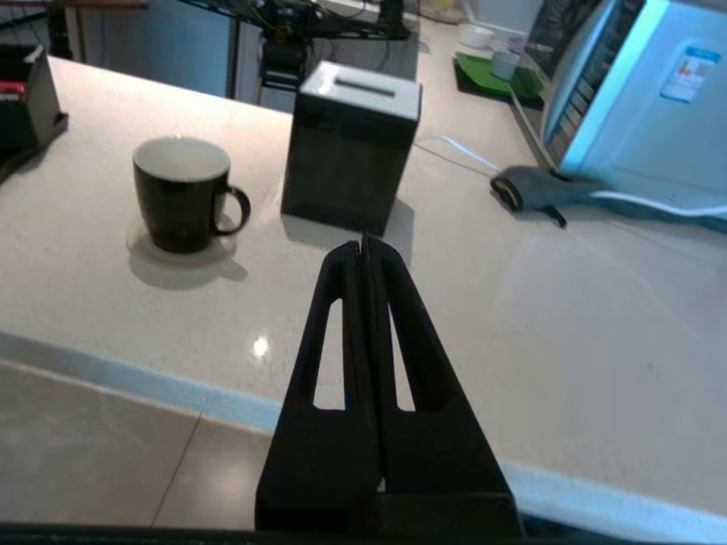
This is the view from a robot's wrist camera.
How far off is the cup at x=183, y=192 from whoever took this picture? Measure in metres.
Looks like 0.427 metres.
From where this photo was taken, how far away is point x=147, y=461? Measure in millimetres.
1201 millimetres or so.
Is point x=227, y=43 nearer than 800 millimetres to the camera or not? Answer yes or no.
No
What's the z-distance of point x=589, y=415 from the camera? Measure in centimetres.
Looks like 43.8 centimetres.
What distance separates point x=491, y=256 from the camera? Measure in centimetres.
It's about 58.3 centimetres away.
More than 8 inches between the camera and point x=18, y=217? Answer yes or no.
Yes
